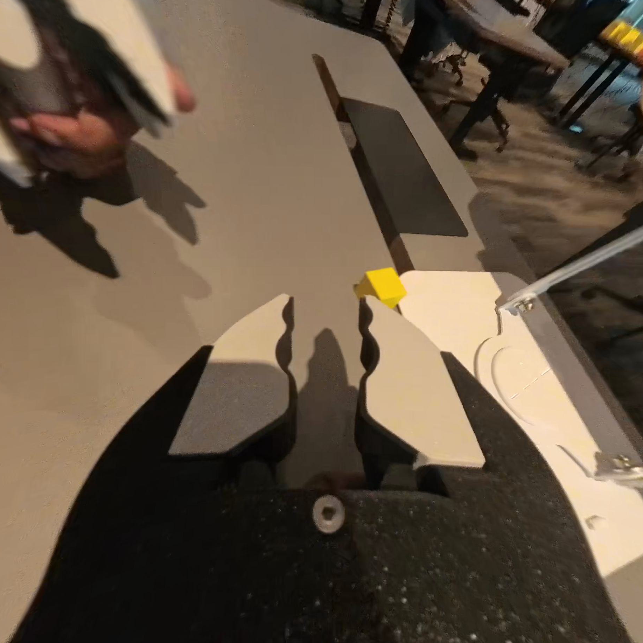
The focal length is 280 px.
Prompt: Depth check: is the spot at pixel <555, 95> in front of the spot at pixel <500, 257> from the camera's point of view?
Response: No

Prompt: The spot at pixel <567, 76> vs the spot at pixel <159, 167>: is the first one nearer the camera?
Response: No

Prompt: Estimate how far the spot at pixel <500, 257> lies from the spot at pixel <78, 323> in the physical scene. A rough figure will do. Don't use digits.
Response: Thirty-seven centimetres

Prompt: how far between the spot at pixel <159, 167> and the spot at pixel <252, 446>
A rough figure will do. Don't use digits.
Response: Twenty-six centimetres

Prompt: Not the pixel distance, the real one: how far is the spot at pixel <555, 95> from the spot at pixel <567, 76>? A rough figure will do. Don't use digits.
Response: Eighty centimetres

